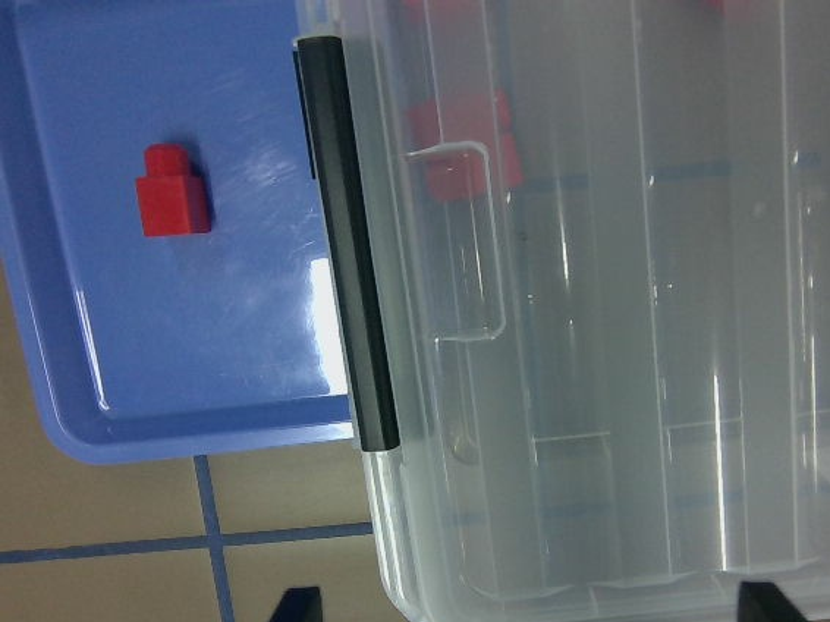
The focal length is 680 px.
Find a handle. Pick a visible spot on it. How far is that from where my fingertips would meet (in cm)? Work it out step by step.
Where the fingertips would meet: pixel (525, 598), depth: about 16.0 cm
Handle: pixel (348, 251), depth: about 28.6 cm
Ahead = object depth - fingertip depth = 28.6 - 16.0 = 12.6 cm
Right of the fingertips: about -6.5 cm
Down from the fingertips: about -10.1 cm
Distance = sqrt(ahead^2 + right^2 + down^2) = sqrt(12.6^2 + (-6.5)^2 + (-10.1)^2) = 17.4 cm
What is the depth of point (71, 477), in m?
0.493
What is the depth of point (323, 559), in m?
0.508
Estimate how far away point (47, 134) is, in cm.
44.3
